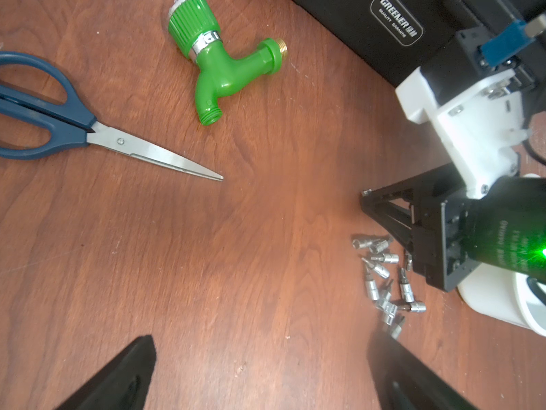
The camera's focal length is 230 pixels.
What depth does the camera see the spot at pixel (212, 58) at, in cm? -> Depth: 18.5 cm.
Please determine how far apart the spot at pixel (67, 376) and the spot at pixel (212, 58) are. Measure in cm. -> Looks like 23.3 cm.
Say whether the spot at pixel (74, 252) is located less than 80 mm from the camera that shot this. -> No
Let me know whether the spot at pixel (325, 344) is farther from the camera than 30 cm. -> No
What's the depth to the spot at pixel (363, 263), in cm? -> Its depth is about 24.6 cm.
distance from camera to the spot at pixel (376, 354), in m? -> About 0.089 m.
